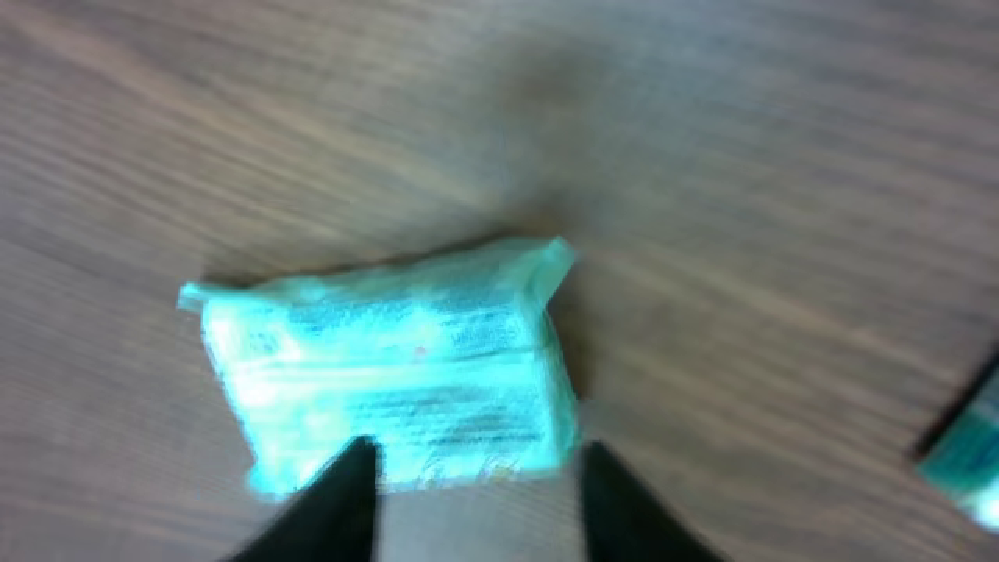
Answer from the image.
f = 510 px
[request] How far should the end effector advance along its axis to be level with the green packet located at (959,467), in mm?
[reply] Roughly 55 mm ahead of the tips.
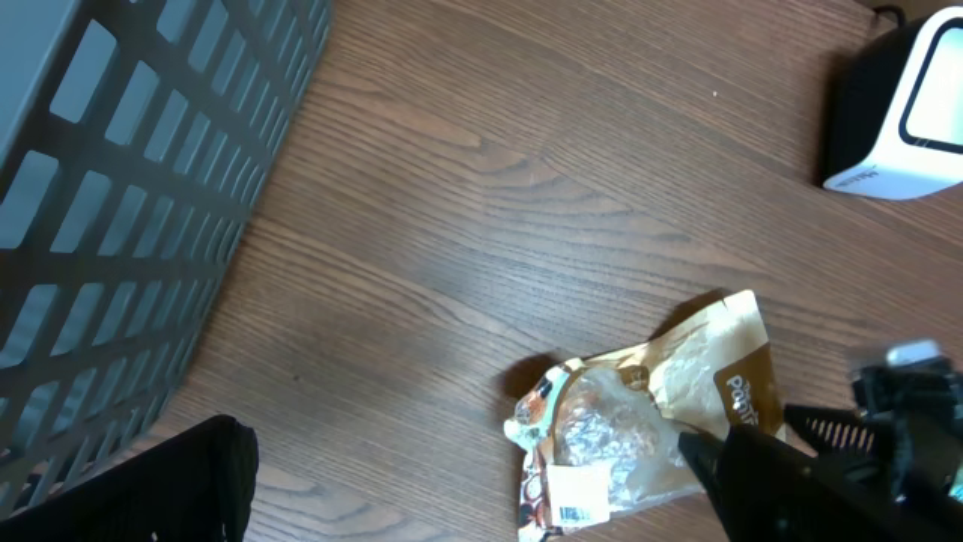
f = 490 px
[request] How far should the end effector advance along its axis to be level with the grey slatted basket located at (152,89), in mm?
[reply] Roughly 100 mm ahead of the tips.
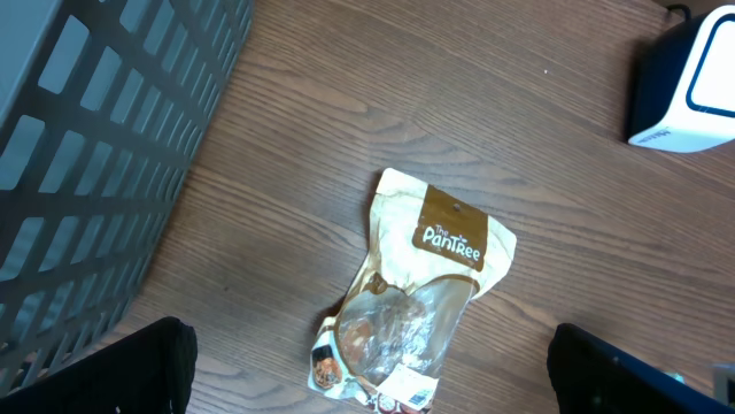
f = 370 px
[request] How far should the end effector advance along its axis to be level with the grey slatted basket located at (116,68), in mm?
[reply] Roughly 101 mm ahead of the tips.
